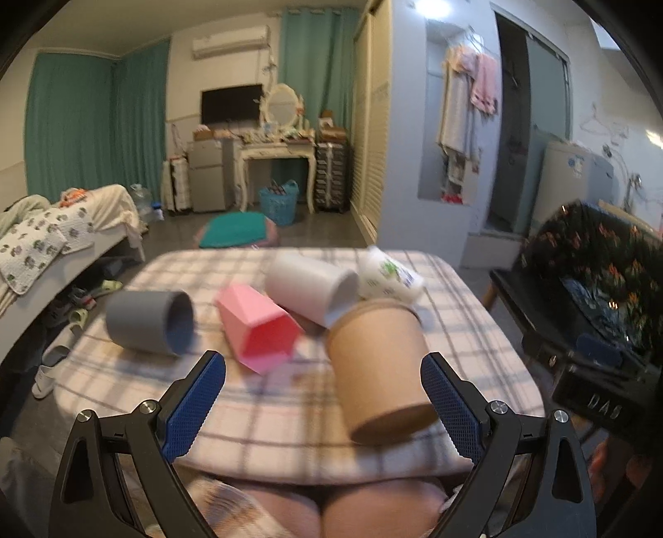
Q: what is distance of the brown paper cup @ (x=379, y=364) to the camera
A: roughly 15.9 centimeters
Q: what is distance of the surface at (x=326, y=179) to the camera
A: roughly 231.8 centimeters
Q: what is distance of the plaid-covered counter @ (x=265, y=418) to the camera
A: roughly 19.3 centimeters
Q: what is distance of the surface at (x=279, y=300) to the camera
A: roughly 30.5 centimeters
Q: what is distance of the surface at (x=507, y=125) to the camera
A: roughly 178.1 centimeters
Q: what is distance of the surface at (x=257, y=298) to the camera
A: roughly 25.0 centimeters
